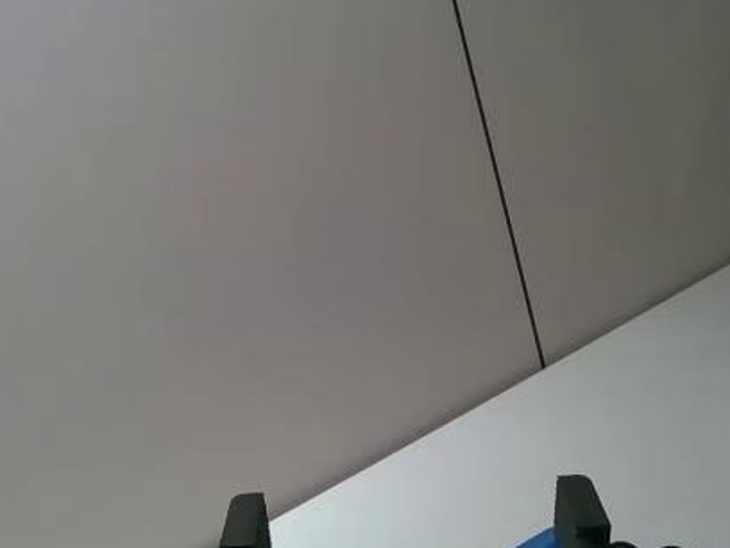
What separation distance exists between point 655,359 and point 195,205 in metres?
0.415

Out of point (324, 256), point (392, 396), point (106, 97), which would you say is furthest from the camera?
point (392, 396)

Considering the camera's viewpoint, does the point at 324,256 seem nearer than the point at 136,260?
No

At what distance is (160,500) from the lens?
528 millimetres

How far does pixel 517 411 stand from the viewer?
60.7 cm

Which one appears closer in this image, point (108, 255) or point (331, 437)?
point (108, 255)

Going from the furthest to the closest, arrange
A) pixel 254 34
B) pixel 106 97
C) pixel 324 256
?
pixel 324 256 → pixel 254 34 → pixel 106 97

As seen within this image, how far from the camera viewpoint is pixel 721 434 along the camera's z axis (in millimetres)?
501

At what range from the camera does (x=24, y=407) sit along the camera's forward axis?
47.8 cm

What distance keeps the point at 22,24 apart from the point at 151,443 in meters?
0.298

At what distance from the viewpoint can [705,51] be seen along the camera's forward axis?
27.37 inches

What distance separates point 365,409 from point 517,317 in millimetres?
168

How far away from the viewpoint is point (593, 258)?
2.223ft

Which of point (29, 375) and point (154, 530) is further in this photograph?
point (154, 530)

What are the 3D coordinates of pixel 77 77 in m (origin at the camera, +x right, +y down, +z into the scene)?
(-0.188, -0.128, 0.461)

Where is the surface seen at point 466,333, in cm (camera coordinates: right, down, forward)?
(9.0, 5.3, 62.8)

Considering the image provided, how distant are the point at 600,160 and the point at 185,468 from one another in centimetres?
45.7

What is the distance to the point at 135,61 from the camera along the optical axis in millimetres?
475

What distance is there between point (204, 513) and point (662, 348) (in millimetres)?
420

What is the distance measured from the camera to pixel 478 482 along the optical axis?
20.89 inches

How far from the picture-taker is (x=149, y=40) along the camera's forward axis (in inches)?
18.78

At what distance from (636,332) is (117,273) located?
0.475 metres

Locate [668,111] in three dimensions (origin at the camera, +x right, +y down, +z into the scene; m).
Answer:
(0.299, -0.159, 0.687)
